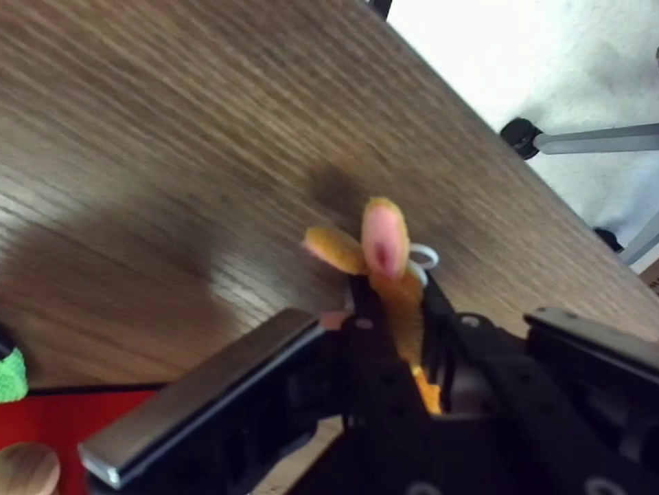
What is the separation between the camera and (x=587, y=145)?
0.905m

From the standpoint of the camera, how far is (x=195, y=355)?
0.646ft

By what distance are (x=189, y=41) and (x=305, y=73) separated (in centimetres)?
3.1

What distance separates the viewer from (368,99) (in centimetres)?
14.1

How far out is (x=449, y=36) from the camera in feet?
2.689

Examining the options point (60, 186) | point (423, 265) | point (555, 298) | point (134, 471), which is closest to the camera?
point (134, 471)

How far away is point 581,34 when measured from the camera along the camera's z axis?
0.848 m

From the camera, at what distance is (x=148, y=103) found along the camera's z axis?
133 millimetres

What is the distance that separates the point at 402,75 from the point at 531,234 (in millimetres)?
79

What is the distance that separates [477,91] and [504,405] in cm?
87.6

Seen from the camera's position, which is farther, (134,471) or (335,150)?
(335,150)

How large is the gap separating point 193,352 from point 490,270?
118 mm

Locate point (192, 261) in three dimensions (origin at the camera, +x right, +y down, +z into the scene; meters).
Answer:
(-0.046, 0.005, 0.168)

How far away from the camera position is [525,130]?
93.5cm

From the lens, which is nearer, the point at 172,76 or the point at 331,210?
the point at 172,76

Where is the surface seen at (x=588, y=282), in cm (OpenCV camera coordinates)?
(10.1, 1.4, 20.0)

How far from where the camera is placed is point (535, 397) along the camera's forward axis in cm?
9.5

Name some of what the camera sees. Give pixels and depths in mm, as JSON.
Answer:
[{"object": "fuzzy orange-brown toy", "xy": [387, 243], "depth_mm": 148}]
